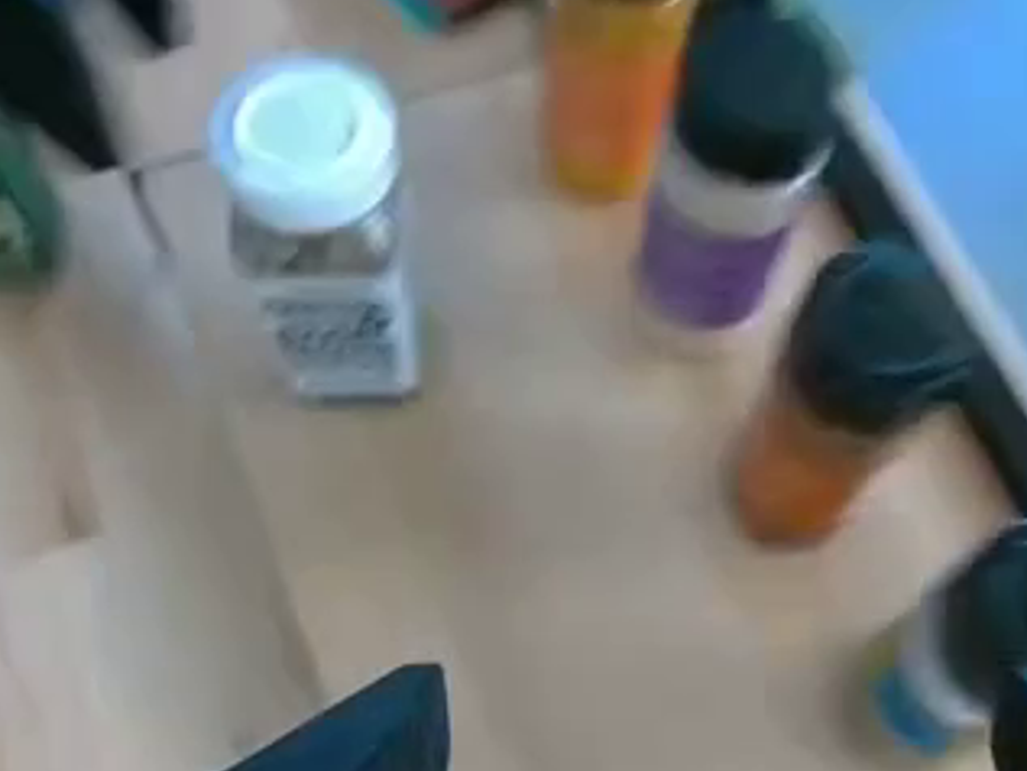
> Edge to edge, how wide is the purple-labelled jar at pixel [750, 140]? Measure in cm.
4.3
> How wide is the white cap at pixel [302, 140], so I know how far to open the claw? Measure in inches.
1.7
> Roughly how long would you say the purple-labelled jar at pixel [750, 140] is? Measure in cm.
9.8
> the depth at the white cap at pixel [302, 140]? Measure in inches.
10.0
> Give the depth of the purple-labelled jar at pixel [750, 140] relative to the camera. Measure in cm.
27.2
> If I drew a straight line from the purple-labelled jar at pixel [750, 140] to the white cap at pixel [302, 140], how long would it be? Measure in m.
0.112
